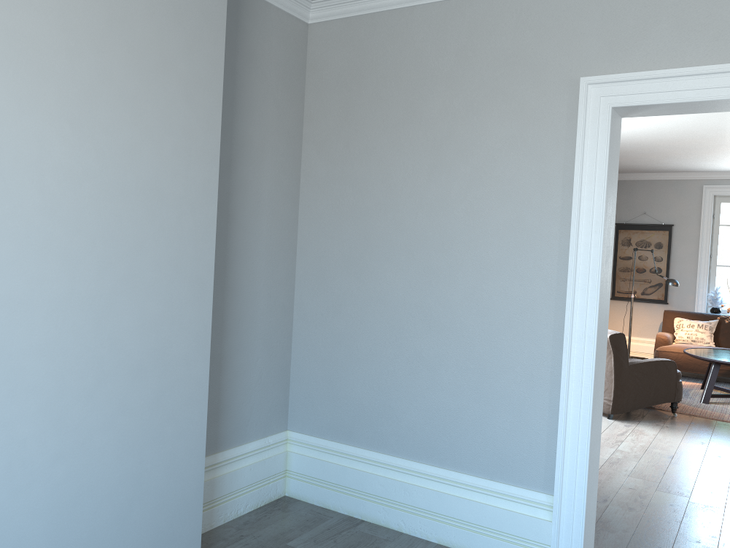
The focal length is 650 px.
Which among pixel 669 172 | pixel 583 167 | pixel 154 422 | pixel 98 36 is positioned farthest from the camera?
pixel 669 172

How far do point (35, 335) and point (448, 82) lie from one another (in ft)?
7.06

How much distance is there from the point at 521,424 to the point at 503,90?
155 centimetres

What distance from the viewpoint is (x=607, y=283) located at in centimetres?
290

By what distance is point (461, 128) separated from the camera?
10.3ft

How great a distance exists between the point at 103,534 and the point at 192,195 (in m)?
1.32

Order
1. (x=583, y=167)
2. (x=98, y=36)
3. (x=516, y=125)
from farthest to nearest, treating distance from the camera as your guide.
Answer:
(x=516, y=125), (x=583, y=167), (x=98, y=36)

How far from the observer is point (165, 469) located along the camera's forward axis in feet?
8.50

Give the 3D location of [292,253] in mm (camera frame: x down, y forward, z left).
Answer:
(-115, 3629, 409)

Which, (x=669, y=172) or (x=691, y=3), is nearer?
(x=691, y=3)

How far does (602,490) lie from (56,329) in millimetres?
3320

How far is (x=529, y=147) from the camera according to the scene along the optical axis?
295cm

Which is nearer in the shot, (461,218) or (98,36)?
(98,36)

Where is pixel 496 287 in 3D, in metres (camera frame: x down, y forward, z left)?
(0.06, 3.04, -0.62)

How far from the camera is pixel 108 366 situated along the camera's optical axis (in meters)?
2.33

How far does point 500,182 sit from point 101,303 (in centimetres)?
181

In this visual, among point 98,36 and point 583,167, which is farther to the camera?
point 583,167

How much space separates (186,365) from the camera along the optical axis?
8.68ft

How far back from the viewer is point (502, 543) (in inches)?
117

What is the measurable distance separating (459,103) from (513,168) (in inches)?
17.0

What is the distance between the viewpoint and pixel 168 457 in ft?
8.53

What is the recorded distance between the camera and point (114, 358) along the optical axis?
2.35m

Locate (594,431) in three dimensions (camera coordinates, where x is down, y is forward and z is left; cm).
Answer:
(70, 287, -102)
